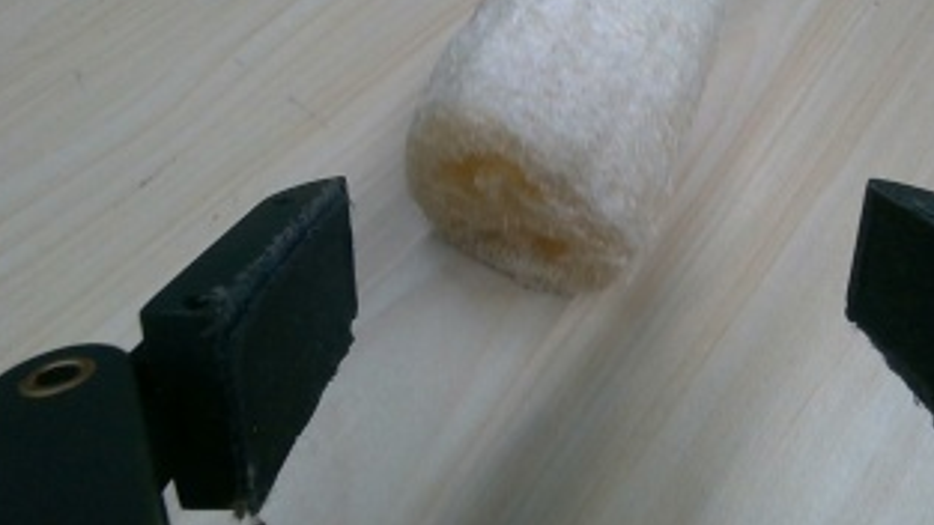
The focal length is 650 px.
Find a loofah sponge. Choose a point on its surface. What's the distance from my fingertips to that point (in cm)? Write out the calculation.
Where the fingertips would meet: pixel (601, 216), depth ≈ 11.4 cm
Loofah sponge: pixel (571, 99), depth ≈ 13.3 cm
Forward = object depth - fingertip depth = 13.3 - 11.4 = 1.9 cm
Right of the fingertips ≈ -0.4 cm
Down from the fingertips ≈ -2.3 cm
Distance = √(forward² + right² + down²) = √(1.9² + (-0.4)² + (-2.3)²) = 3.0 cm
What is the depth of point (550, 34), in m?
0.143
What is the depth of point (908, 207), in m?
0.083
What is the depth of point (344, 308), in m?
0.091
